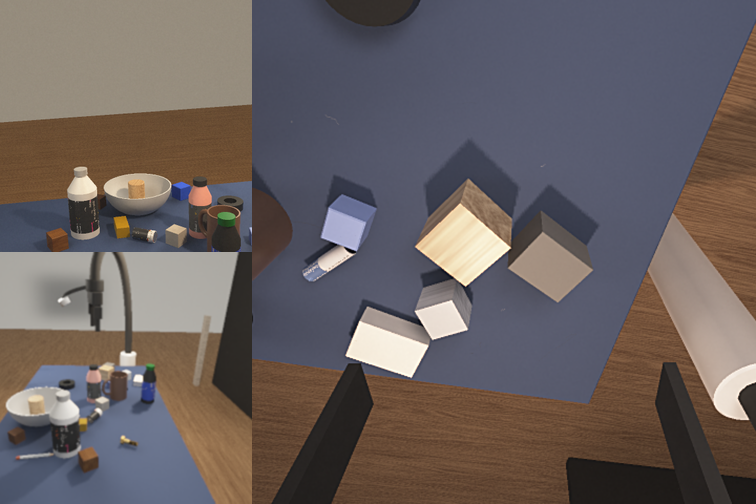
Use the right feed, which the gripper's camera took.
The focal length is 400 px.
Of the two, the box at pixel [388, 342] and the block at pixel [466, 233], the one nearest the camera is the block.
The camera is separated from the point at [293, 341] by 422 mm.
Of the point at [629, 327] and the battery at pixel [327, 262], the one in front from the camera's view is the battery at pixel [327, 262].
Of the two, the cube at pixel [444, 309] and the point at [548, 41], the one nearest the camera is the point at [548, 41].
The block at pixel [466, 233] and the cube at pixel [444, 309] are 87 mm apart.
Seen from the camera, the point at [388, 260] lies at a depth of 368 mm.
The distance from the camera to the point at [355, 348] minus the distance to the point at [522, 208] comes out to 54 mm.
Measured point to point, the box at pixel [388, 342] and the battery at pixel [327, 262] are 93 mm apart.
